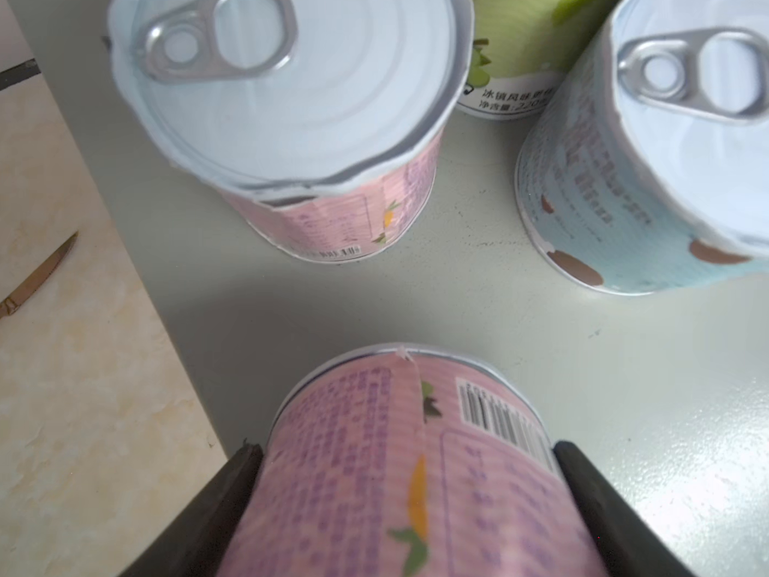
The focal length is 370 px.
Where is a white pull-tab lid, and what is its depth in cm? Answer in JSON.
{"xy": [288, 59], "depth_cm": 7.8}
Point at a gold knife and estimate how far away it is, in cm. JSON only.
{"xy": [8, 307], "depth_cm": 45.1}
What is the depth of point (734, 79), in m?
0.079
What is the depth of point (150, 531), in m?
0.419
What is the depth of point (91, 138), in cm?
13.5
